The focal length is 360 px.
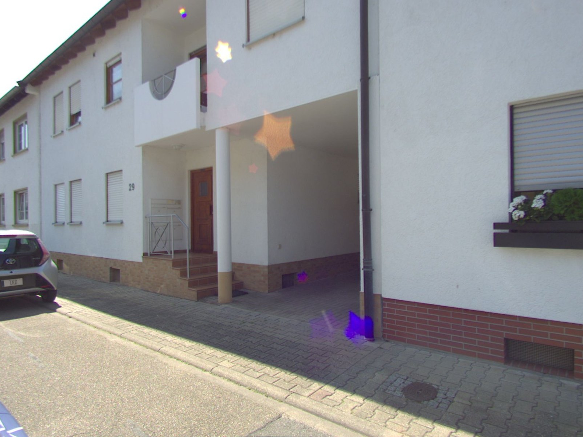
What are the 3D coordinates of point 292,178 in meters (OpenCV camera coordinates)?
(0.00, -0.84, 7.94)

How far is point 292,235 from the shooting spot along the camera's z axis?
7.88 m

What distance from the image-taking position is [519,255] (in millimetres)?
3594

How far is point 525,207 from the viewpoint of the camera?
11.7 feet

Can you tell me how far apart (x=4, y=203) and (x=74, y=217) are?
24.1ft

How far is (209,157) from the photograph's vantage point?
8.47m

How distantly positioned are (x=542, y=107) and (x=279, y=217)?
16.0 feet

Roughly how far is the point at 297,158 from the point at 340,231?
94.4 inches

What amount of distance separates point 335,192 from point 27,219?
11.9 meters

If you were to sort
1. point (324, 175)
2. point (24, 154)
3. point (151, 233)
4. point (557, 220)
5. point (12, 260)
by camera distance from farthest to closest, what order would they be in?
1. point (24, 154)
2. point (324, 175)
3. point (151, 233)
4. point (12, 260)
5. point (557, 220)

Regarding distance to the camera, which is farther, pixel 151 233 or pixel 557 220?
pixel 151 233

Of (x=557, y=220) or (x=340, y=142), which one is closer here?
(x=557, y=220)

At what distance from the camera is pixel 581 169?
11.3 ft

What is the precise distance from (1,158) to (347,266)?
16.5 meters

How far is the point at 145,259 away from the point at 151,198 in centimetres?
137

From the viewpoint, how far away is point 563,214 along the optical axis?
3.39 meters

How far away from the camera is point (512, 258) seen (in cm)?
365

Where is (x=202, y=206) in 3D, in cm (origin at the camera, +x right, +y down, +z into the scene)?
(-217, -29, 878)

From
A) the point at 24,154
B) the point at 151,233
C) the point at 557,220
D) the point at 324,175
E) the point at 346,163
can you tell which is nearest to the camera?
the point at 557,220

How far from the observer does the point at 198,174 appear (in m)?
8.92

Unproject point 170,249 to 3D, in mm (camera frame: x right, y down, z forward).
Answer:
(-2912, 716, 8613)

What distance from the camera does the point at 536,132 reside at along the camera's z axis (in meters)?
3.62

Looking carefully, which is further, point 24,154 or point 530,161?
point 24,154
